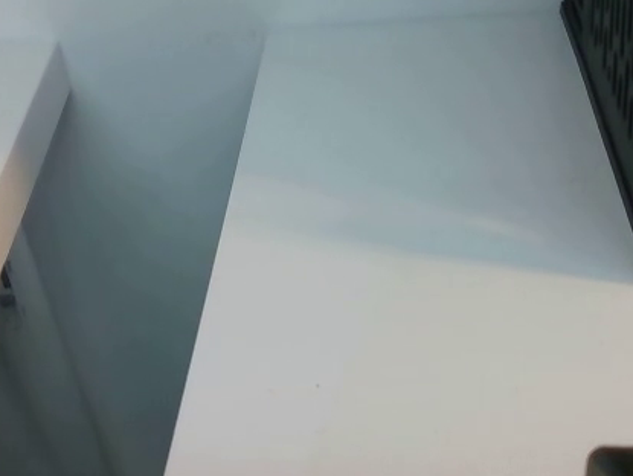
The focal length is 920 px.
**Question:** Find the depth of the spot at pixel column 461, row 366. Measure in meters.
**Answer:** 0.359 meters.

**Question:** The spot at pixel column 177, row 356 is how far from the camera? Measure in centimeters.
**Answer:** 78.1 centimeters.

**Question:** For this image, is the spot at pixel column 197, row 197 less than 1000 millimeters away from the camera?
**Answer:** Yep.

